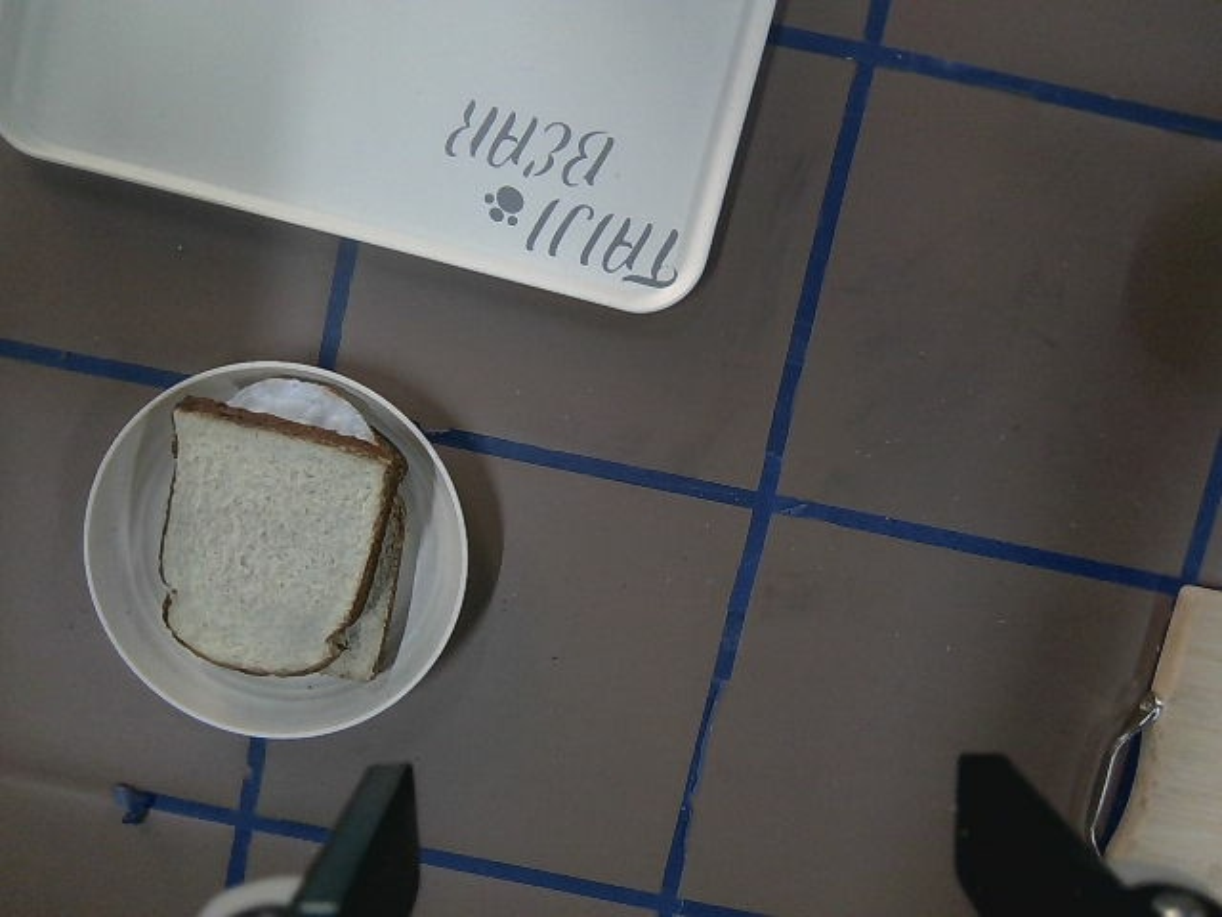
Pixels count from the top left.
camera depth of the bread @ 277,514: 44.0 cm
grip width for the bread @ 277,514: 10.7 cm
